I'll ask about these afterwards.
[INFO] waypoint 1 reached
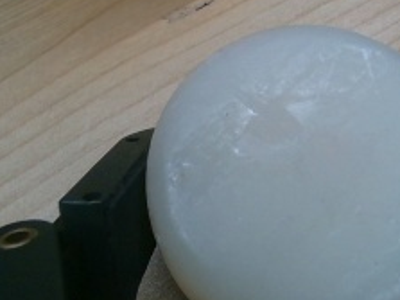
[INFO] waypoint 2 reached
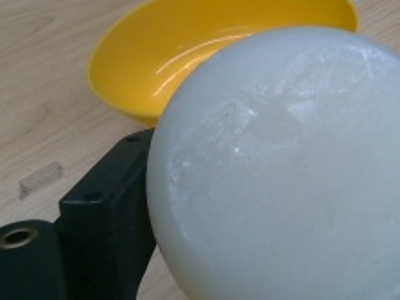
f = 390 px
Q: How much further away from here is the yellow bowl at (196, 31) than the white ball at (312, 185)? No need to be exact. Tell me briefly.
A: 0.13 m more distance.
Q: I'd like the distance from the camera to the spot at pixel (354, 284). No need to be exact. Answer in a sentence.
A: The spot at pixel (354, 284) sits about 0.06 m away.
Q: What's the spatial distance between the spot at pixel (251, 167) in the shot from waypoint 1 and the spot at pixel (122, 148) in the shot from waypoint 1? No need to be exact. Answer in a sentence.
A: They're about 0.03 m apart.
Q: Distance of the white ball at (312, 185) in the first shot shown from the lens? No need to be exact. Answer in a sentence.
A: It's about 0.07 m away.
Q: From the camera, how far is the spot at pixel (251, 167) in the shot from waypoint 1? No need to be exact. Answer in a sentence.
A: It's roughly 0.07 m from the lens.
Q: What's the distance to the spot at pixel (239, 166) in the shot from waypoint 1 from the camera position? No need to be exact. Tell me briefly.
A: About 0.07 m.
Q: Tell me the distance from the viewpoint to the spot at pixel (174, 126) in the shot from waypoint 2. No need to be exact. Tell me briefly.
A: Estimated at 0.08 m.
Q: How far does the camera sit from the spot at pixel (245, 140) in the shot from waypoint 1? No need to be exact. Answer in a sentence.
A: That's 0.07 m.
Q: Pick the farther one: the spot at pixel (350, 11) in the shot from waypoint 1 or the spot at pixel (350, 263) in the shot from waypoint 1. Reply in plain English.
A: The spot at pixel (350, 11) in the shot from waypoint 1, I'd say.
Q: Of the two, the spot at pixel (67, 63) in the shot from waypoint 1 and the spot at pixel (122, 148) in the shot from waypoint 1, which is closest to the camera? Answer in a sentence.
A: The spot at pixel (122, 148) in the shot from waypoint 1 is closer to the camera.
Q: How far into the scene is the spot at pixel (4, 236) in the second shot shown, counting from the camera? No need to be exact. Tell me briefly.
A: Maybe 0.07 m.
